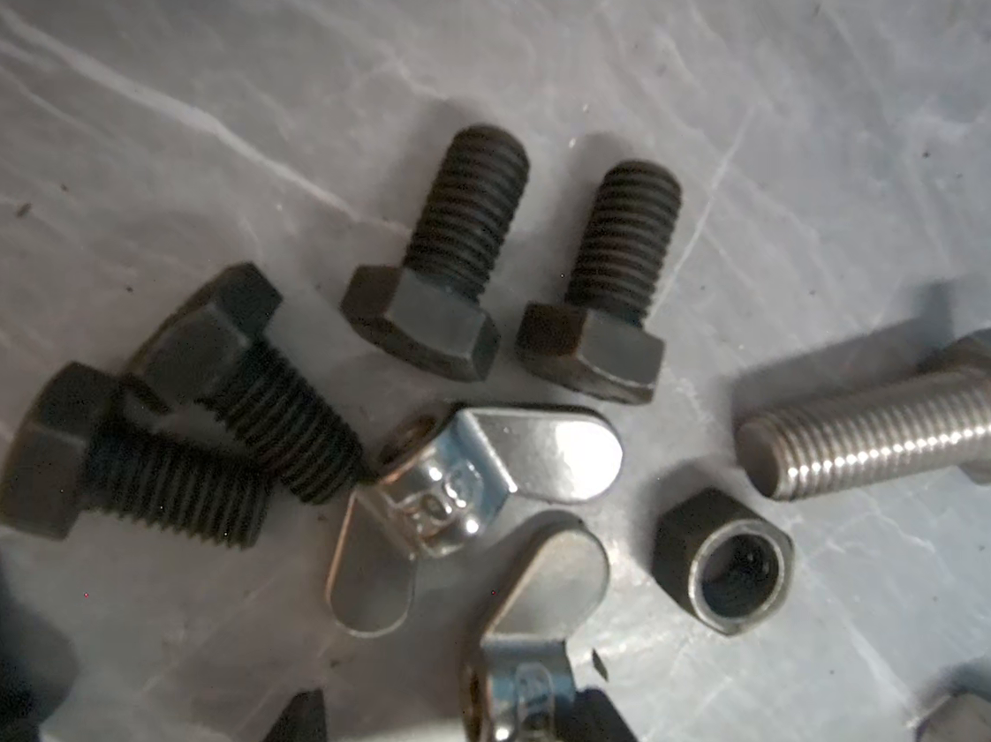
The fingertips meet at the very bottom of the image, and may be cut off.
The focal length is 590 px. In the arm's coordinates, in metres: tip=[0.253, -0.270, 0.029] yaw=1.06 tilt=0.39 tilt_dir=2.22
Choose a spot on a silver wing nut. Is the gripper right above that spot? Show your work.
Silver wing nut: at (518, 730)
Where the gripper would land: (430, 668)
Gap right in the picture ≈ 0.013 m
Gap up in the picture ≈ -0.003 m
Picture right, in the arm's axes = (cos(yaw), sin(yaw)) = (cos(1.06), sin(1.06)) = (0.489, 0.872)
Picture up, in the arm's axes = (-sin(yaw), cos(yaw)) = (-0.872, 0.489)
Move = gap right * picture right + gap up * picture up = 0.013 * (0.489, 0.872) + (-0.003) * (-0.872, 0.489) = (0.009, 0.010) m
Goal = tip + move = (0.253, -0.270) + (0.009, 0.010) = (0.262, -0.260) m
Length of the move = sqrt(0.009^2 + 0.010^2) = 0.013 m
Lined up (within 0.02 m)? 0.013 < 0.02, so yes
